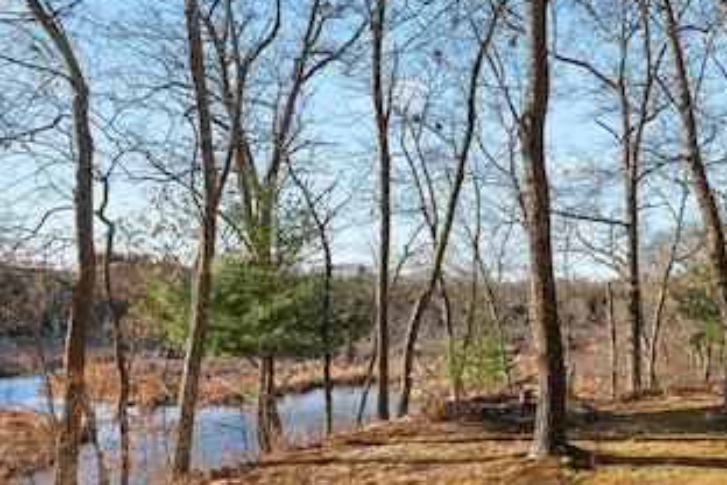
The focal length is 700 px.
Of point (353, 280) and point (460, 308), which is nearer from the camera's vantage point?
point (353, 280)

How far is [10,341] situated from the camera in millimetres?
13389

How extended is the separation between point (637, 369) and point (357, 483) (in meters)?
11.0

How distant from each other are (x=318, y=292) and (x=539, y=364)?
6.82m

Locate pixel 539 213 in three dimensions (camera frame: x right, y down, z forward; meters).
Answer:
(1.63, -0.26, 6.30)

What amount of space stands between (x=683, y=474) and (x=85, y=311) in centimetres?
674

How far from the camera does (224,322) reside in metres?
11.6

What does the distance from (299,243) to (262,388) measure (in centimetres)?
273

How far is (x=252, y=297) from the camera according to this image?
11.7 meters

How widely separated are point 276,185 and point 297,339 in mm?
2689

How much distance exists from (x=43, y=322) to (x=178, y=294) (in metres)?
3.86

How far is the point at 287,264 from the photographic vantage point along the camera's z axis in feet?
39.5

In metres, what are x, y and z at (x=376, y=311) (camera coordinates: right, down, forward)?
(0.31, 1.45, 14.34)

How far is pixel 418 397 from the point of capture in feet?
80.2

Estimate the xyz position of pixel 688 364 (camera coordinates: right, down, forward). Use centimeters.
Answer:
(1674, 628, 3367)

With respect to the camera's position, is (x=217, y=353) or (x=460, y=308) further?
(x=460, y=308)

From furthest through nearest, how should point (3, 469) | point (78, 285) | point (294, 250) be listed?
point (3, 469) → point (294, 250) → point (78, 285)

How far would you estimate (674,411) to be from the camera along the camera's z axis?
924 cm

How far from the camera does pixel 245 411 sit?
2086 centimetres

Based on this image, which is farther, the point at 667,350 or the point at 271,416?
the point at 667,350

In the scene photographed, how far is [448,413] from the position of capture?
938 cm

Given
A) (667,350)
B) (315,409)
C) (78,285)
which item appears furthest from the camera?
(667,350)

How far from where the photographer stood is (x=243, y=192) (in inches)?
485
